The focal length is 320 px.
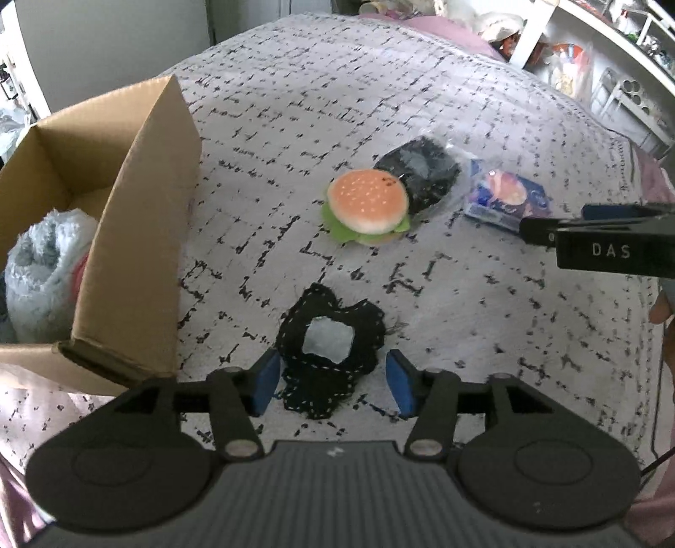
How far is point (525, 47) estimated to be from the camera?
490 mm

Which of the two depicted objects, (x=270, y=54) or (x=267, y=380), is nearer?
(x=267, y=380)

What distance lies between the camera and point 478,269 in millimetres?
198

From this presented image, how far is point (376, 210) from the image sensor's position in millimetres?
181

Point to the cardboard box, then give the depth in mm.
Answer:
[127,236], 116 mm

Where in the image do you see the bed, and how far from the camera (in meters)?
[380,101], 0.302 meters

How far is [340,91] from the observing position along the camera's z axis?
1.030 ft

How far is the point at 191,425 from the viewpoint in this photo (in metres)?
0.148

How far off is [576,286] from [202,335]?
10.92 inches

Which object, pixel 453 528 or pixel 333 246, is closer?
pixel 453 528

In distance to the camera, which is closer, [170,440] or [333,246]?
[170,440]

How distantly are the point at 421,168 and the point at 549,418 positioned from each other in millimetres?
184

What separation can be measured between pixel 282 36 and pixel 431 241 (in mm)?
465

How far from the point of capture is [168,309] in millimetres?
156

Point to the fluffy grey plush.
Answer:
(42, 270)

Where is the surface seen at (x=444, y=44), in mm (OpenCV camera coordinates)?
(212, -453, 447)

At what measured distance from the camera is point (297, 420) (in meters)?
0.150

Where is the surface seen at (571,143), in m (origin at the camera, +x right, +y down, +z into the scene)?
(0.325, -0.188, 0.307)

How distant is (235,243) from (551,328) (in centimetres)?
23.0

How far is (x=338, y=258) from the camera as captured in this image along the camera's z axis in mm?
201
